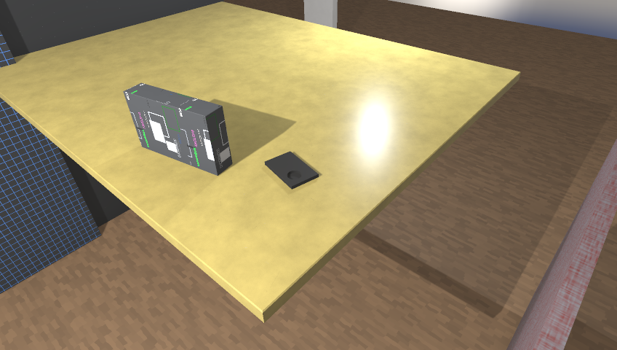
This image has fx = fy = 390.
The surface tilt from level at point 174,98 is 0 deg.
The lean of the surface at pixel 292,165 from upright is 90 deg.
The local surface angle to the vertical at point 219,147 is 0 deg.
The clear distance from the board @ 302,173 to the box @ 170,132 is 3 in.
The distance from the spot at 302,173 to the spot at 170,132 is 12 in.
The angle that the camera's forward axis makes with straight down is 53 deg.
